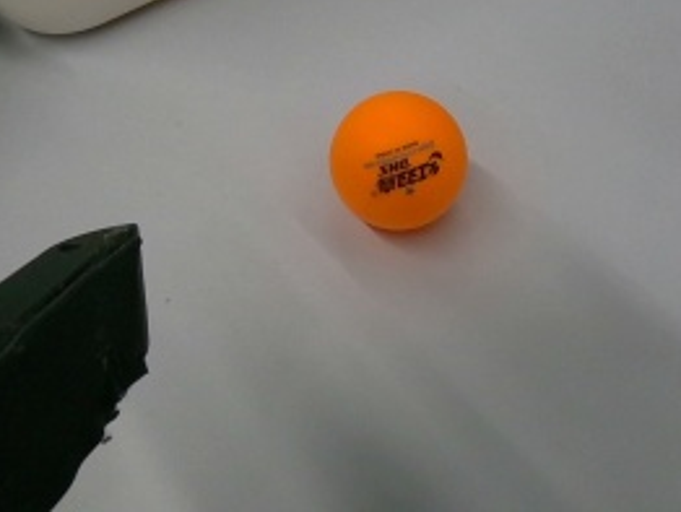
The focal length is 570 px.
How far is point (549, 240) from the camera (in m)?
0.170
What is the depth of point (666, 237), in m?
0.168
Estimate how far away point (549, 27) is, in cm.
23.3
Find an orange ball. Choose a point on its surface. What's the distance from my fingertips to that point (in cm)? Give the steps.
Where the fingertips would meet: pixel (407, 232), depth ≈ 11.2 cm
Orange ball: pixel (398, 146), depth ≈ 14.8 cm
Forward = object depth − fingertip depth = 14.8 − 11.2 = 3.6 cm
Right of the fingertips ≈ 0.1 cm
Down from the fingertips ≈ -2.0 cm
Straight-line distance = √(forward² + right² + down²) = √(3.6² + 0.1² + (-2.0)²) = 4.1 cm
